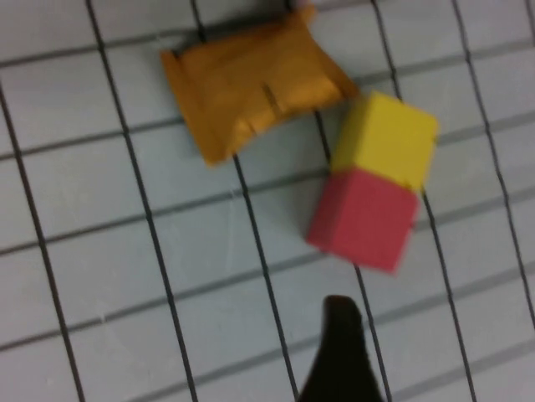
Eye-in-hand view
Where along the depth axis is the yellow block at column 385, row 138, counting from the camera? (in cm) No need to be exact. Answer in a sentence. From where the picture was taken, the yellow block at column 385, row 138 is about 24 cm away.
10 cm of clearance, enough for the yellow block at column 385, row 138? Yes.
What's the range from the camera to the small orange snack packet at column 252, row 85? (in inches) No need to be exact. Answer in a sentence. The small orange snack packet at column 252, row 85 appears at a camera distance of 10 in.
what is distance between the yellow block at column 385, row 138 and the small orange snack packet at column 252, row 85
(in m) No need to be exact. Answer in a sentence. From the yellow block at column 385, row 138 to the small orange snack packet at column 252, row 85 it is 0.07 m.
